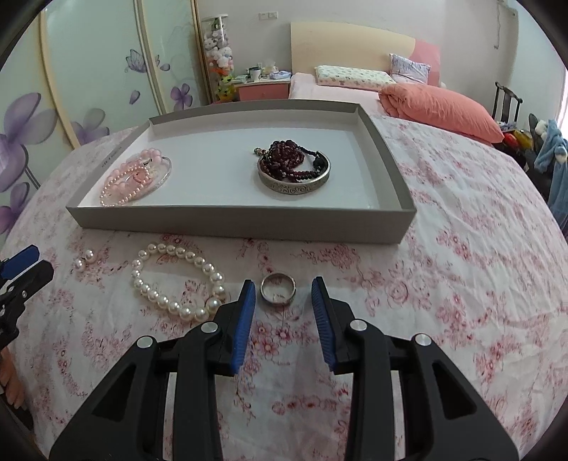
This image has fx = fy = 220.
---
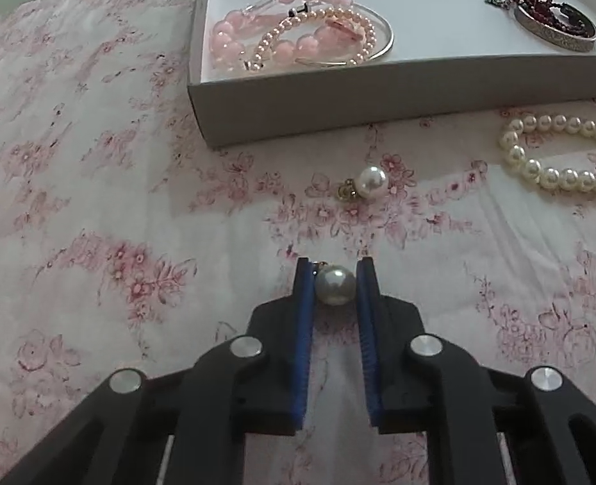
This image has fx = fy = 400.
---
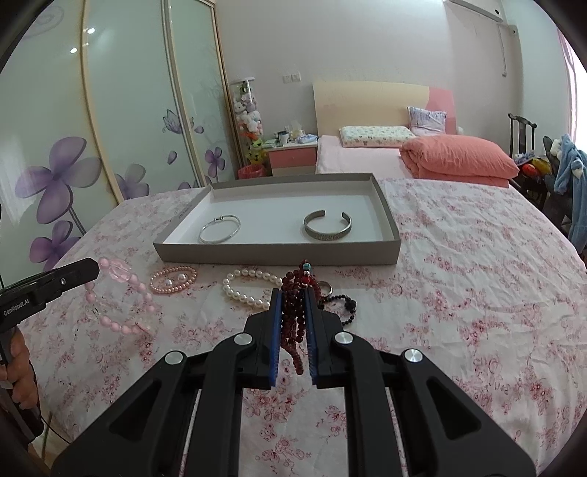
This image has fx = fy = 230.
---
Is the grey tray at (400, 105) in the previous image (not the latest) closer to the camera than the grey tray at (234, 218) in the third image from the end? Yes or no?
No

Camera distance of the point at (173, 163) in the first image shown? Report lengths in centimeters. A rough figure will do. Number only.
23

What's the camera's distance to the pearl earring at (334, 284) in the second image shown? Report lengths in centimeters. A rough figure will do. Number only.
12

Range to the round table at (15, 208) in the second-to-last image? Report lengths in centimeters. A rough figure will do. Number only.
16

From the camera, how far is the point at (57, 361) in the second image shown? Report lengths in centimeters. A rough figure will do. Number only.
12

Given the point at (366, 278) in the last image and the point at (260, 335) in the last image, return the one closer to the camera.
point at (260, 335) in the last image

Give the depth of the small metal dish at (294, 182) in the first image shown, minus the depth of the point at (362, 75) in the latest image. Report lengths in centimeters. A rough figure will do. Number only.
-155

